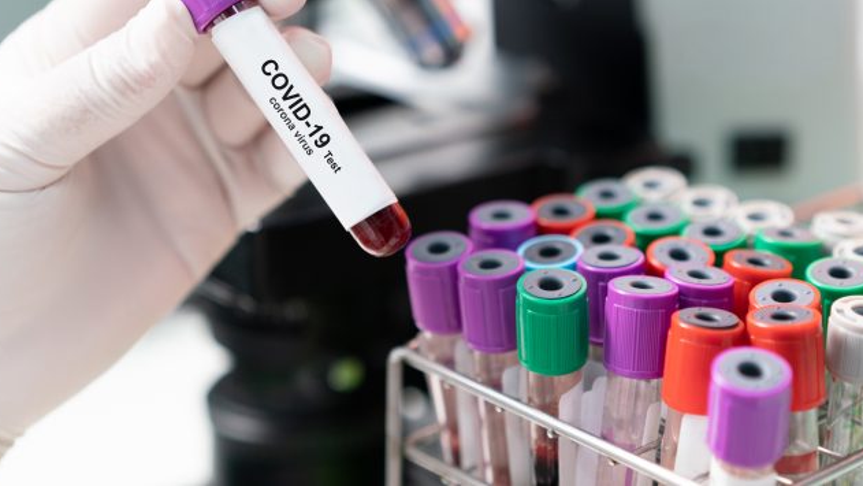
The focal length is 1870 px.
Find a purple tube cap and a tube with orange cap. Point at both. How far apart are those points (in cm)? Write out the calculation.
Purple tube cap: at (748, 407), depth ≈ 38.0 cm
Tube with orange cap: at (692, 384), depth ≈ 39.9 cm
Offset across the image ≈ 0.9 cm
Depth offset = 39.9 - 38.0 = 1.9 cm
Total distance = sqrt(offset across the image^2 + depth offset^2) = sqrt(0.9^2 + 1.9^2) = 2.1 cm
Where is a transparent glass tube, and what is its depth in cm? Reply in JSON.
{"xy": [443, 392], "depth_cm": 45.9}
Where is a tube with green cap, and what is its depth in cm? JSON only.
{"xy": [792, 247], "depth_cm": 45.2}
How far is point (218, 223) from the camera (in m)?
0.51
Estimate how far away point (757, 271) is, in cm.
43.3
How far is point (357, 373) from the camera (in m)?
0.59
